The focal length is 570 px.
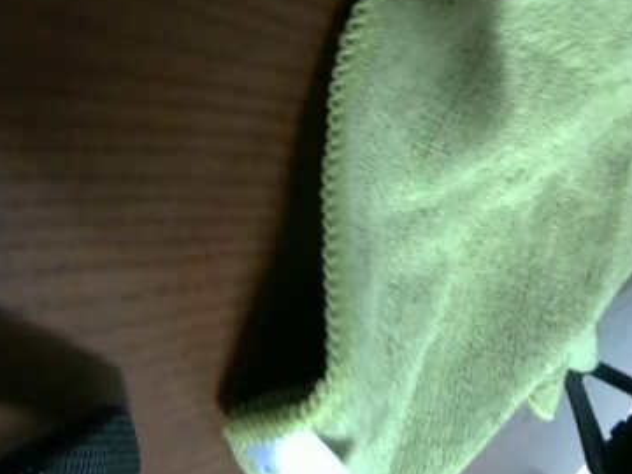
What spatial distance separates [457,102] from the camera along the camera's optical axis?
0.120 metres

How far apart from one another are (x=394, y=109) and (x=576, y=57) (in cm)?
6.1

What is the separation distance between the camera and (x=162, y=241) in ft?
0.317

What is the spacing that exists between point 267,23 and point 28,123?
0.037m

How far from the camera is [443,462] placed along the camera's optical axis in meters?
0.170

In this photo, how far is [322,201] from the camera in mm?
110

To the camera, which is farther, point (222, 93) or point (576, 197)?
point (576, 197)

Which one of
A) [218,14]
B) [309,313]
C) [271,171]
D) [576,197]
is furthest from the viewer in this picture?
[576,197]

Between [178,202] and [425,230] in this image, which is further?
[425,230]

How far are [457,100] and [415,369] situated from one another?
0.073 metres

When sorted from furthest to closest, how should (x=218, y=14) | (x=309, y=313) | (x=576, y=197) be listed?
(x=576, y=197)
(x=309, y=313)
(x=218, y=14)

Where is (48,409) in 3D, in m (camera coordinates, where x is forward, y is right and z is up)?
(0.096, -0.042, -0.027)

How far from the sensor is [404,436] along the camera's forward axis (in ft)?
0.534

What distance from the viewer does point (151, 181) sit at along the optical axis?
90mm

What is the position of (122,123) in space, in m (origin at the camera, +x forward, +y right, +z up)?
(0.083, -0.026, 0.016)

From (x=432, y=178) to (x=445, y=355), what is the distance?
0.062m

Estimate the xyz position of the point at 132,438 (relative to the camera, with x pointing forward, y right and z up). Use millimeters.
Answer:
(102, -31, -34)

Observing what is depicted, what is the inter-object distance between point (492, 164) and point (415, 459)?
0.294 ft

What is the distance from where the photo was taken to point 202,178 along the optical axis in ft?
0.316

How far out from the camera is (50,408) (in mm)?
96

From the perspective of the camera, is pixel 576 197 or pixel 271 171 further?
pixel 576 197

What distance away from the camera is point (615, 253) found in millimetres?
182

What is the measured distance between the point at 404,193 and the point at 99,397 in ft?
0.232
